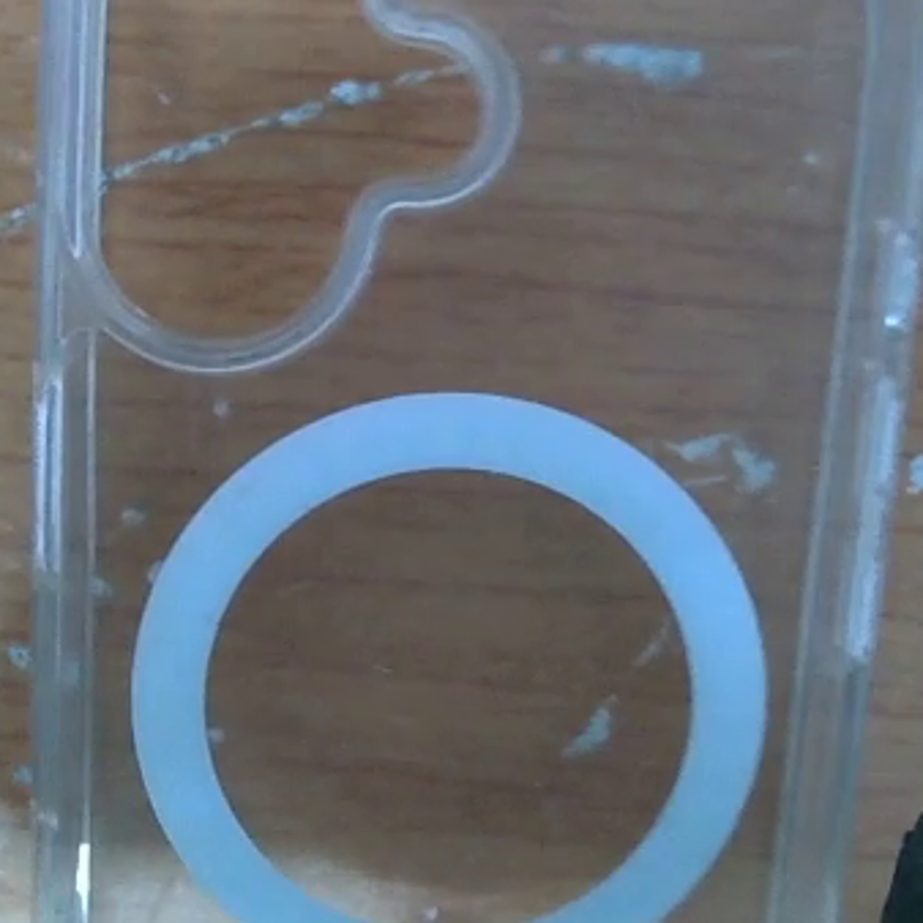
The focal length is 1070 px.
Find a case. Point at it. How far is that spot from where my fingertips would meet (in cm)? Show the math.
Where the fingertips would meet: at (408, 839), depth ≈ 9.6 cm
Case: at (481, 288), depth ≈ 10.0 cm
Forward = object depth − fingertip depth = 10.0 − 9.6 = 0.4 cm
Right of the fingertips ≈ 0.7 cm
Down from the fingertips ≈ -5.0 cm
Total distance = √(forward² + right² + down²) = √(0.4² + 0.7² + (-5.0)²) = 5.1 cm
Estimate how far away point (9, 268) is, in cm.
10.0
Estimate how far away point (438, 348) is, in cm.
10.1
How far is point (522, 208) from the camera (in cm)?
9.9
